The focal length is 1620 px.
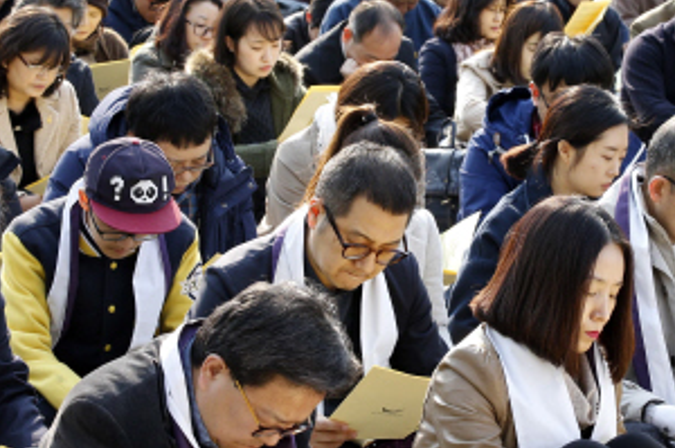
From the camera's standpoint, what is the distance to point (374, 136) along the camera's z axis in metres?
4.27

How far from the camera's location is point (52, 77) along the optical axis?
17.7ft

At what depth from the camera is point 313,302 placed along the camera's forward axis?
8.76ft

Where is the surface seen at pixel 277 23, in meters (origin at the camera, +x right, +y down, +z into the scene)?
(-0.21, -0.71, 5.76)

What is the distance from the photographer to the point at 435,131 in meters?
6.48

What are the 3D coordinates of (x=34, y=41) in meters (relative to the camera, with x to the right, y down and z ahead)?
(-0.98, -0.59, 5.25)

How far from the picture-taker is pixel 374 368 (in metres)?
3.56

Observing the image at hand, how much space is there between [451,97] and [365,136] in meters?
2.48

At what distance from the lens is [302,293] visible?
8.80ft

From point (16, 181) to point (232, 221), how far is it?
0.78 meters

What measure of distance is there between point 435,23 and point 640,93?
1061 mm

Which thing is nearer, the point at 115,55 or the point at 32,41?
the point at 32,41

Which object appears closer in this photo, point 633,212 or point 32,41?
point 633,212

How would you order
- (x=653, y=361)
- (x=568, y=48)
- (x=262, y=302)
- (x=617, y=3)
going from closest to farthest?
(x=262, y=302) → (x=653, y=361) → (x=568, y=48) → (x=617, y=3)

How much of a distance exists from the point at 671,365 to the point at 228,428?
1.72 meters

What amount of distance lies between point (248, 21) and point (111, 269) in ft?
6.12

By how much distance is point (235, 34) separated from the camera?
18.8 feet

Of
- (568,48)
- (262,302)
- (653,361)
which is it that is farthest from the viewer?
(568,48)

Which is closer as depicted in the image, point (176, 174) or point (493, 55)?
point (176, 174)

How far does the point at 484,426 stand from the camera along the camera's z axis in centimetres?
313

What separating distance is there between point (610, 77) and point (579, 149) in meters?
1.03

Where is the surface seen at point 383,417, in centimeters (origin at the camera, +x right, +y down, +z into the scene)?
(11, 45, 377)

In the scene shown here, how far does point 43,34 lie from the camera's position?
17.3 feet
